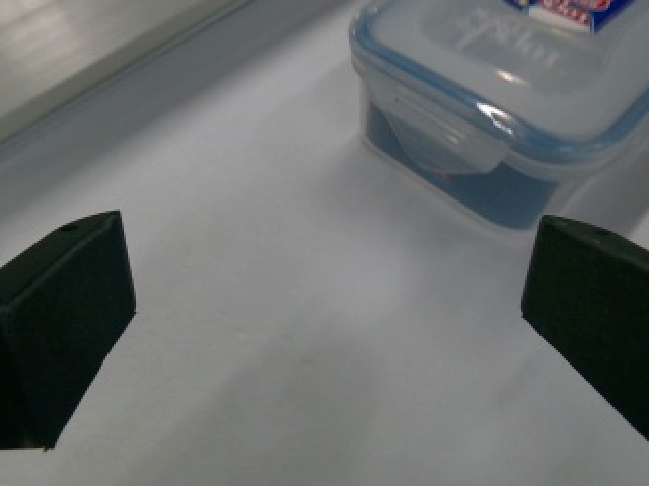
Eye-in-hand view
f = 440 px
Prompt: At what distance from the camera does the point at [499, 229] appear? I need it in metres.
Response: 0.162 m

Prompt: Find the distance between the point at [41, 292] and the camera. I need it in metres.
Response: 0.066 m

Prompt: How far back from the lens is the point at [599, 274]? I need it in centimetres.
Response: 8.0 cm

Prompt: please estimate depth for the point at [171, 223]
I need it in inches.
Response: 6.6 in

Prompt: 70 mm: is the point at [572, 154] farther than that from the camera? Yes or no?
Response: yes

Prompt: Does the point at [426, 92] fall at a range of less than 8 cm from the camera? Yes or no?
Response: no

